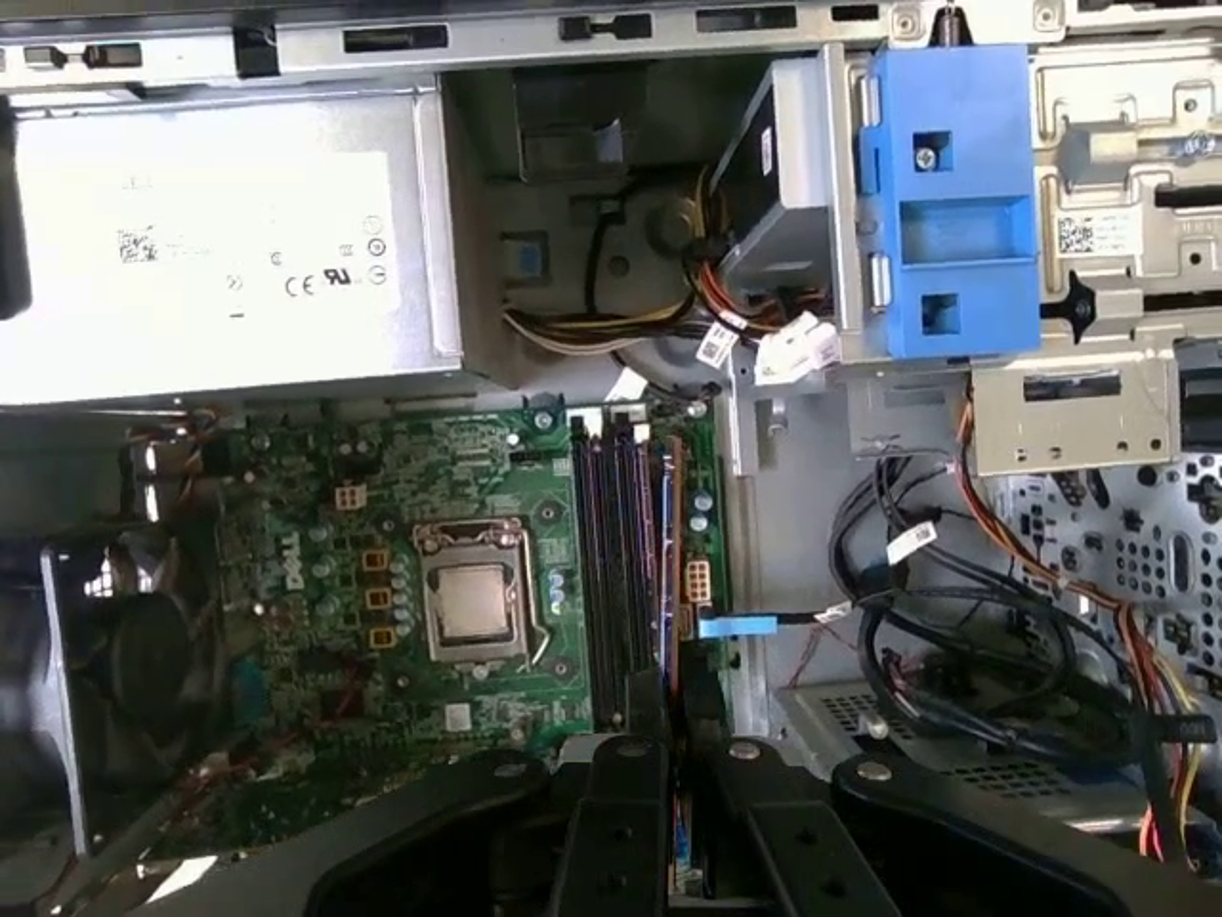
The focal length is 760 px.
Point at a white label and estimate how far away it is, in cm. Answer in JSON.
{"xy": [1110, 230], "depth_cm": 21.0}
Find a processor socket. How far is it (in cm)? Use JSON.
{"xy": [478, 577], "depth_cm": 35.3}
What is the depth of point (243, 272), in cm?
20.6
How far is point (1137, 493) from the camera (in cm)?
28.9
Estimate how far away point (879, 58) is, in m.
0.202
